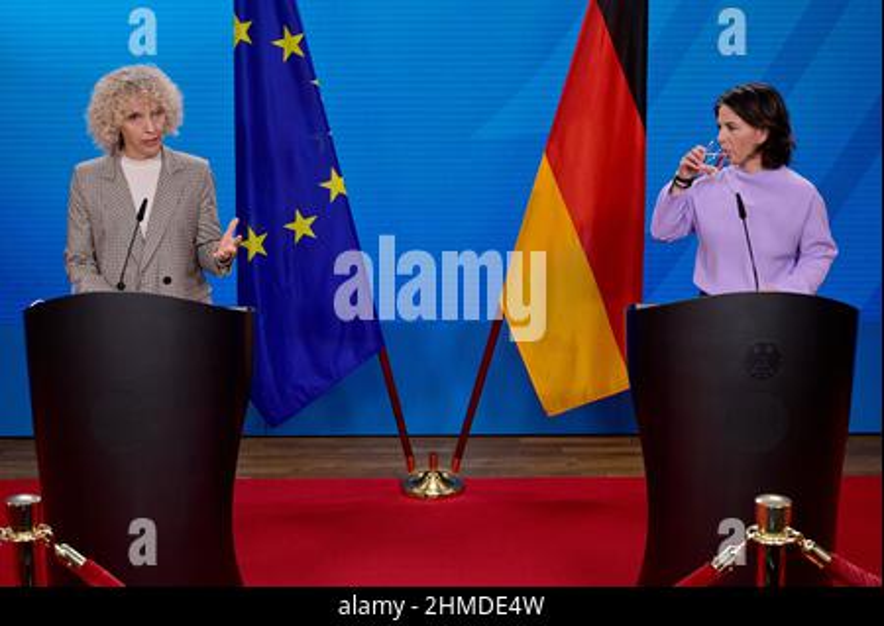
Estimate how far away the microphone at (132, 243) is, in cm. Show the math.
Edge pixels: (146, 197), (119, 290)
Physical size across the line of sight ≈ 27.2 cm
Size in the image = sqrt((146 - 119)^2 + (290 - 197)^2) = 97 px
Focal length ≈ 980 px
Depth = focal length * physical size / size in the image = 980 * 27.2 / 97 = 274.8 cm
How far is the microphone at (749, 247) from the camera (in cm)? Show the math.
Edge pixels: (738, 192), (757, 290)
Physical size across the line of sight ≈ 27.6 cm
Size in the image = sqrt((757 - 738)^2 + (290 - 192)^2) = 100 px
Depth = focal length * physical size / size in the image = 980 * 27.6 / 100 = 270.5 cm
